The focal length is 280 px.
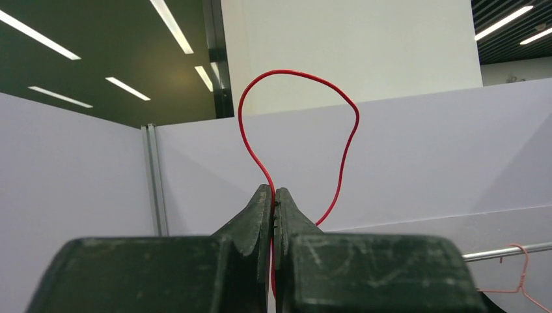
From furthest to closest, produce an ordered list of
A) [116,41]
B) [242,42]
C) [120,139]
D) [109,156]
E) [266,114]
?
[116,41] → [242,42] → [266,114] → [120,139] → [109,156]

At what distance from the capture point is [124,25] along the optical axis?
71.38 inches

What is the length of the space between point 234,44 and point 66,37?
1.43 meters

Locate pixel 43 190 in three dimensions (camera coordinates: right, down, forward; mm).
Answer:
(-335, 46, 400)

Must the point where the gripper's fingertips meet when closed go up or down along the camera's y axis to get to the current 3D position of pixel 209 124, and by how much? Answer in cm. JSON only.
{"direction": "up", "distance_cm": 10.7}

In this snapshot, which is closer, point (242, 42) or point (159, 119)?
point (242, 42)

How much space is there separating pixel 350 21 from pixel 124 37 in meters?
1.60

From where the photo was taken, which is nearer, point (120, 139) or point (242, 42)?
point (120, 139)

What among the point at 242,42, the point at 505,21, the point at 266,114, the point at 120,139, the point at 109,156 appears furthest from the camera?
the point at 505,21

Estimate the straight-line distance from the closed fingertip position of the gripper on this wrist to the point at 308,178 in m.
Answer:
0.63

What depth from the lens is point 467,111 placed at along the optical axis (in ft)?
2.52

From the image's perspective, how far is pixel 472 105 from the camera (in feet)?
2.52

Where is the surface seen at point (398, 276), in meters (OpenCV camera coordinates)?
(0.014, 0.013, 0.032)

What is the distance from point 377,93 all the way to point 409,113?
21.8cm

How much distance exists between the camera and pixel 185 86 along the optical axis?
2.01 metres

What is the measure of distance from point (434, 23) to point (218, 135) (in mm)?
807

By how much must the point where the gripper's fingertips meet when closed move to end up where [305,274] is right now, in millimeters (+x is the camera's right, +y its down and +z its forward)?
(6, -4, -117)

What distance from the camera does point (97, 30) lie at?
5.839 feet

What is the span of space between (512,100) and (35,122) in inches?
42.19

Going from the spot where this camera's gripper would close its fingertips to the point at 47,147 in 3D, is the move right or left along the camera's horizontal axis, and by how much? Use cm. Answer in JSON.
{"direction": "left", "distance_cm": 34.0}

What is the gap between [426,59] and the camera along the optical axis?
938 millimetres

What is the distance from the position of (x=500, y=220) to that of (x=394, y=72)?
0.55m

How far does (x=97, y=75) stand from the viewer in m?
1.94

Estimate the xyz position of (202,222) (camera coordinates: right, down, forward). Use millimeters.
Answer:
(-204, 178, 780)

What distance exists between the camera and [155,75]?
2001mm

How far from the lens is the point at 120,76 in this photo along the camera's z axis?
77.95 inches

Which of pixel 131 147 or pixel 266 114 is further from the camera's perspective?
pixel 266 114
